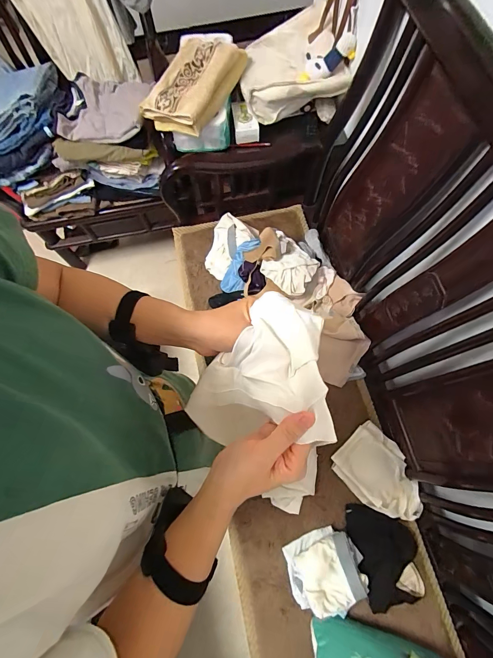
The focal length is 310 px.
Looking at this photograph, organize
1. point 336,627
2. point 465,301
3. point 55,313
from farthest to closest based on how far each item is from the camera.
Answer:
point 336,627 → point 465,301 → point 55,313

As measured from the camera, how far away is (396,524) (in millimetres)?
835

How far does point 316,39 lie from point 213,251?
2.426 ft

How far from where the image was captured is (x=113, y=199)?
123.2cm

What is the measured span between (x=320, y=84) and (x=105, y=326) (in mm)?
1017

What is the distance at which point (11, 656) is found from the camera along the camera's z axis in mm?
170

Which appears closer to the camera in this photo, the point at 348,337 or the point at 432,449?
the point at 432,449

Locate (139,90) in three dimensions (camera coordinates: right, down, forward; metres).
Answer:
(-0.365, -0.809, 1.063)

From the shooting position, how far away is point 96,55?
119.2 centimetres

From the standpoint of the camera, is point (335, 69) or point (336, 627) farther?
point (335, 69)

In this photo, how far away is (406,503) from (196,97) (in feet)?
4.291

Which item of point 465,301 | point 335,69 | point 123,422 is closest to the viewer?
point 123,422

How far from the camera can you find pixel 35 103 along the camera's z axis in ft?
3.061

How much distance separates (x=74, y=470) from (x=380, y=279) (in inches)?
33.58

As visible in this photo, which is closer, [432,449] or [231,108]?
[432,449]

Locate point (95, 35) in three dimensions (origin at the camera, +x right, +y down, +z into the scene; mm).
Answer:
(-555, -1077, 1147)

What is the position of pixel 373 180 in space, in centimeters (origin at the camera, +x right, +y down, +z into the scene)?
(33.3, -38.9, 82.0)

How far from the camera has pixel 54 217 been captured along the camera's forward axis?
1.242 metres

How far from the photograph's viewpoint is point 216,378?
1.241ft

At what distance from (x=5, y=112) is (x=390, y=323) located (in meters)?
1.269

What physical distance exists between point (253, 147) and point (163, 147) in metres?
0.308

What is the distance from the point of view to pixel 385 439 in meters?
0.920

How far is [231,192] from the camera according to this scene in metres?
1.146
